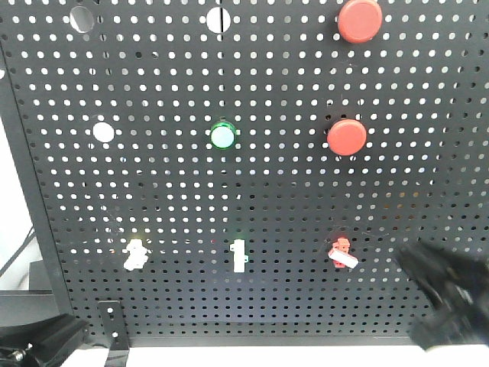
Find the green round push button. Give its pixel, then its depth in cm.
(223, 135), 38.9 cm
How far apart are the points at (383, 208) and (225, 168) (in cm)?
19.5
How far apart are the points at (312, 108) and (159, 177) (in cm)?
18.3
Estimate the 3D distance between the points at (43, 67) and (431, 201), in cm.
44.7
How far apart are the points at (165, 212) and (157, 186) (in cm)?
3.4
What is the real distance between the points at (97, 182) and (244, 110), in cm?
18.8
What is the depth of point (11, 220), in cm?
133.3
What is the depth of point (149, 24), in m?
0.353
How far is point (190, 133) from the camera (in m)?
0.401
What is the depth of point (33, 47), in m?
0.362
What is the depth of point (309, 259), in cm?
47.6
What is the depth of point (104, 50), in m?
0.365
